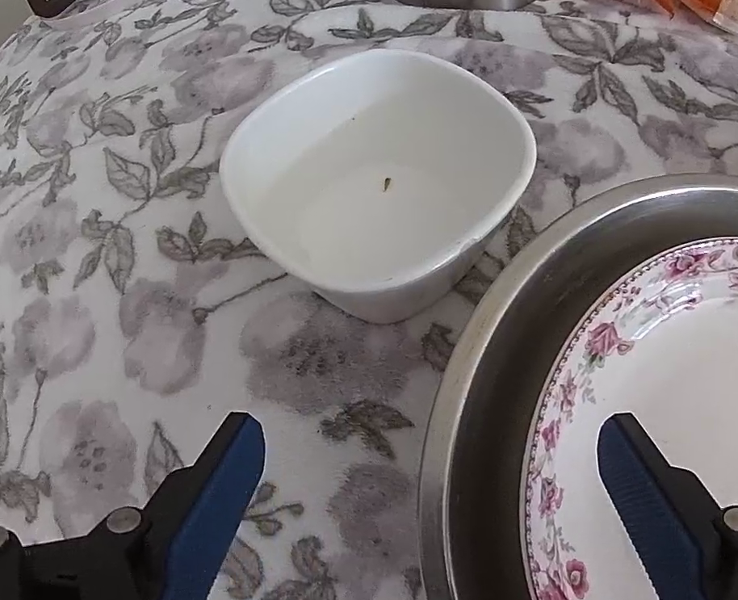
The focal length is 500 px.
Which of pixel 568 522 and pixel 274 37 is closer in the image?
pixel 568 522

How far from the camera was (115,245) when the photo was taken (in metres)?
0.255

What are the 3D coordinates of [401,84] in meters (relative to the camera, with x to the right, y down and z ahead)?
(0.013, -0.097, 0.208)

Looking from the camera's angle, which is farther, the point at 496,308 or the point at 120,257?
the point at 120,257

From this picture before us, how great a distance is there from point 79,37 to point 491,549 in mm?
534

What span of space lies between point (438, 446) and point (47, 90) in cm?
44.4

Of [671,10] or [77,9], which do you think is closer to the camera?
[671,10]

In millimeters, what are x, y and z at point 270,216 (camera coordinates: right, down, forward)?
(-43, -35, 209)

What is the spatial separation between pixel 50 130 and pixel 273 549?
1.109 feet

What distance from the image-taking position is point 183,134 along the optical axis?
278mm

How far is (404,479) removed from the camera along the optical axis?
7.25 inches

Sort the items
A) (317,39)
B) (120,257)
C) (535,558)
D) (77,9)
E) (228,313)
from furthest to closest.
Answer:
(77,9) > (317,39) > (120,257) > (228,313) > (535,558)

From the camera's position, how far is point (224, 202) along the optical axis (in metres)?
0.255

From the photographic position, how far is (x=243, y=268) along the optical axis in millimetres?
235

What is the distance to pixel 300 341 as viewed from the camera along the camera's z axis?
8.47 inches

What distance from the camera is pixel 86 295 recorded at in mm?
244

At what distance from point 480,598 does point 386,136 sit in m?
0.201

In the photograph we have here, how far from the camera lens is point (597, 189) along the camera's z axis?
22.7 cm

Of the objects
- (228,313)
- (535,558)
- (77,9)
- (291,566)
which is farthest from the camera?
(77,9)

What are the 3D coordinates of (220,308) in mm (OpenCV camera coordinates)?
(-71, 4, 228)

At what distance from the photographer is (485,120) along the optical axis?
0.619 ft

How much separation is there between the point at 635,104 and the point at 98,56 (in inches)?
16.87

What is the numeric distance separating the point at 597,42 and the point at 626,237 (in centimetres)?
19.2
